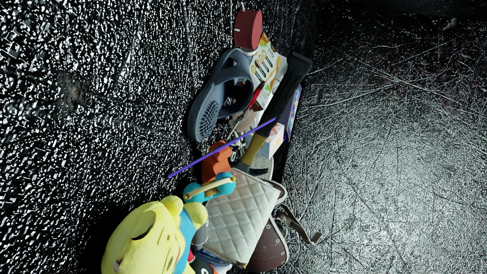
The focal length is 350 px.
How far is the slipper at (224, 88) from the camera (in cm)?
68.0
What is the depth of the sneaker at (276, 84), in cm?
104.2
